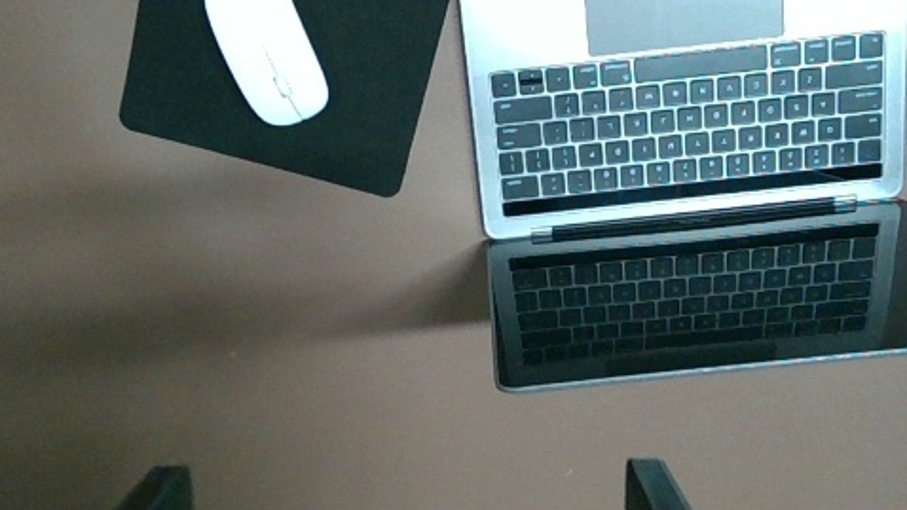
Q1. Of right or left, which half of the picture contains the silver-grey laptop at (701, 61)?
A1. Right.

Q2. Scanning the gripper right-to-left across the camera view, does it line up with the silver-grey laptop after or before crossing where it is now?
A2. Before.

